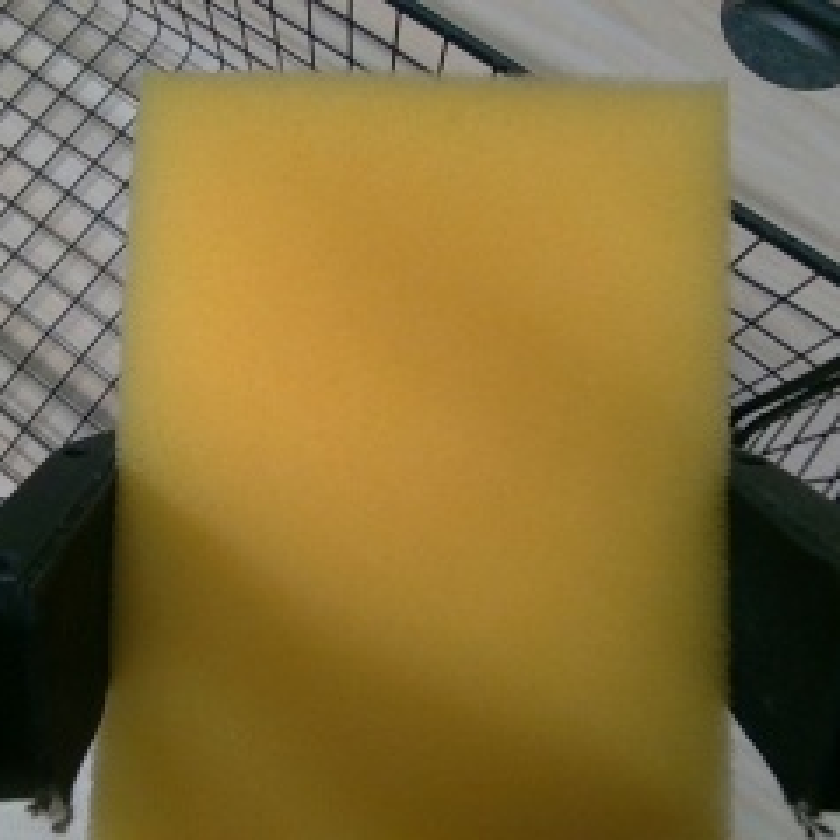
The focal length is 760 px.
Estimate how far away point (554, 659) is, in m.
0.080
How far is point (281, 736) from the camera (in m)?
0.080
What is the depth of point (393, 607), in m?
0.081
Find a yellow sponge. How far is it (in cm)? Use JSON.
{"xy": [421, 621], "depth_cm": 8.0}
